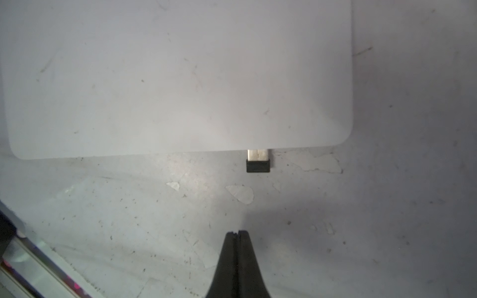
width (the wireless mouse receiver) - 0.015 metres
the desk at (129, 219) distance to camera - 0.118 metres
the laptop at (180, 77) / the wireless mouse receiver at (258, 161) distance - 0.066 metres
